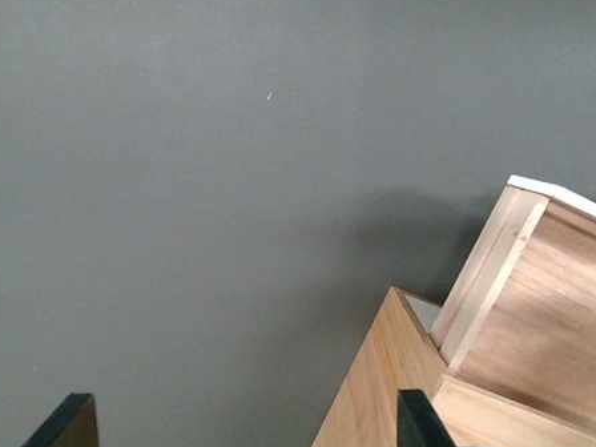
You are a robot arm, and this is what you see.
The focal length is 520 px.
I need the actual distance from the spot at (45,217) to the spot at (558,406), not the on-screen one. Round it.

57 centimetres

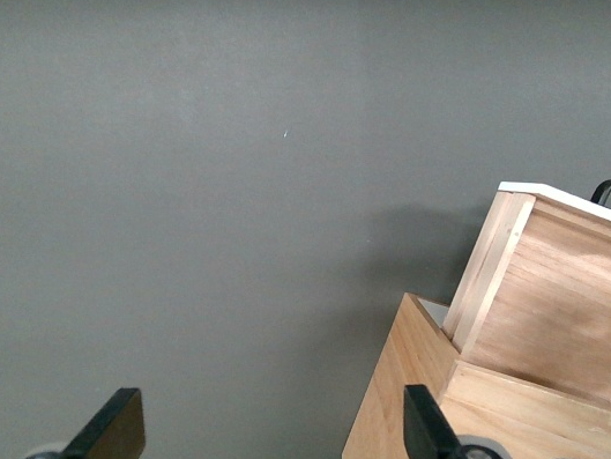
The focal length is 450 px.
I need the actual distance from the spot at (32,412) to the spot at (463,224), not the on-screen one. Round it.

65 centimetres

